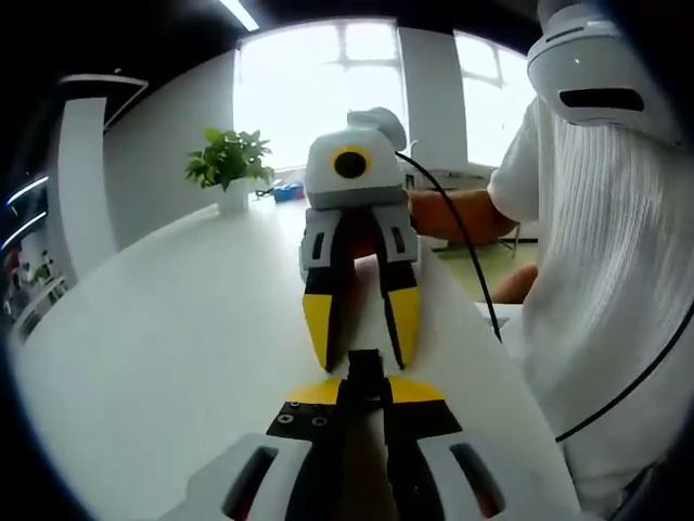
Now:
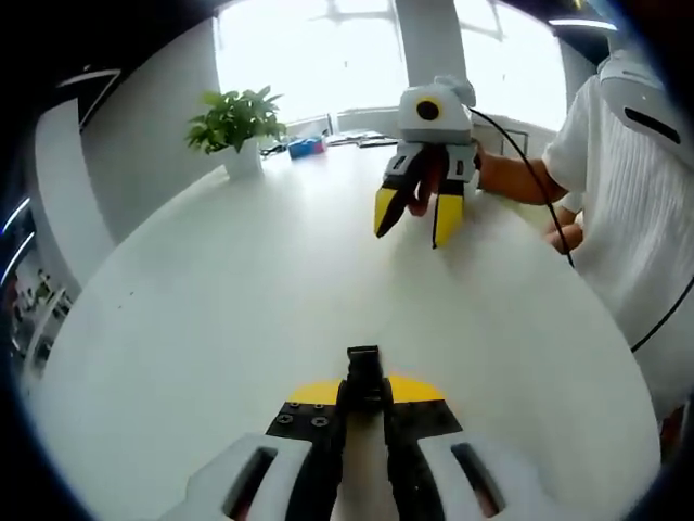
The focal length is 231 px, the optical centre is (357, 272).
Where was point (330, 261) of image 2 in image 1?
[230, 292]
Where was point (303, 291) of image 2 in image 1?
[199, 311]
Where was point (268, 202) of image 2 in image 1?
[228, 240]
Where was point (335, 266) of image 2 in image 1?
[230, 297]
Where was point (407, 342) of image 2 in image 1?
[233, 362]
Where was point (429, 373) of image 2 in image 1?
[231, 390]
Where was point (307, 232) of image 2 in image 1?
[233, 268]
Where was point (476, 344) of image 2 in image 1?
[285, 381]
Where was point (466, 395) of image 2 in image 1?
[247, 419]
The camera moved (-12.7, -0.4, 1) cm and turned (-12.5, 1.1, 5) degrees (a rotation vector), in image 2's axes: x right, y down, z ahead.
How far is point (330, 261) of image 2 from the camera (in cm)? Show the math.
Match in image 1: (230, 292)
Lens distortion: too large to triangulate
Estimated depth ≈ 23.0 cm
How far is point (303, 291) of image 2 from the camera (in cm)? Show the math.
Match in image 1: (199, 311)
Lens distortion: too large to triangulate
Estimated depth ≈ 20.0 cm
